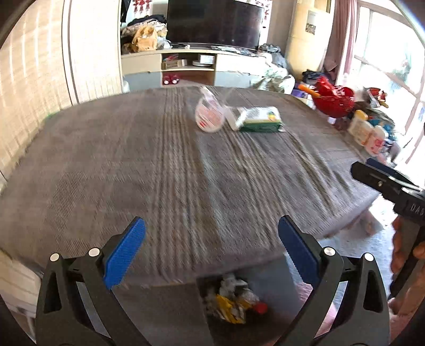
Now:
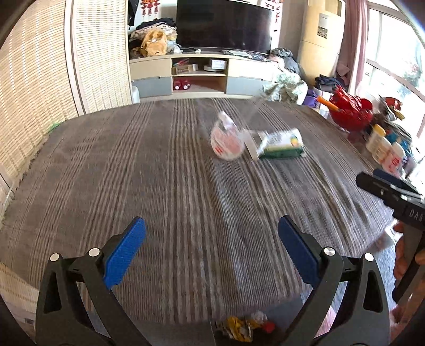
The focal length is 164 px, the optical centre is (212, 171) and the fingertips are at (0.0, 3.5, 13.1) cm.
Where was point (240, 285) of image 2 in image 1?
[222, 234]
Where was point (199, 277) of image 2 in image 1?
[183, 225]
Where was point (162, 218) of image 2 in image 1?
[150, 176]
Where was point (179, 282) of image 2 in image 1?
[163, 230]
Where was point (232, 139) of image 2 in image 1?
[213, 113]
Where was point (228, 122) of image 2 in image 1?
[209, 95]
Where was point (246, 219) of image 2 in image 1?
[226, 176]
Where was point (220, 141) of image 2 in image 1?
[203, 116]
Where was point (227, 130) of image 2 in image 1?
[209, 104]
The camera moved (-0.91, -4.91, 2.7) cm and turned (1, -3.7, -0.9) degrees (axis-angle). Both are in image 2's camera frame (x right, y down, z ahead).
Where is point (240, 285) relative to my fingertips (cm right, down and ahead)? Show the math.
Match in image 1: (222, 234)
Lens distortion: too large to triangulate
Estimated depth: about 13.9 cm
Right of the camera: about 2.9 cm
Down from the camera: about 11.9 cm
Offset = (right, down, depth) - fingertips = (2.9, 11.9, 13.9) - (0.0, 3.5, 13.1) = (2.9, 8.4, 0.8) cm
Is that point where the fingertips would close? no
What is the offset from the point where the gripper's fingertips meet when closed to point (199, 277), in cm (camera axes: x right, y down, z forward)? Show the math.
Match in image 1: (183, 225)
Lens distortion: too large to triangulate
Estimated depth: about 14.5 cm
Right of the camera: about -1.4 cm
Down from the camera: about 11.0 cm
Offset = (right, down, depth) - fingertips = (-1.4, 11.0, 14.5) - (0.0, 3.5, 13.1) = (-1.4, 7.5, 1.4) cm
Is that point where the fingertips would close? no
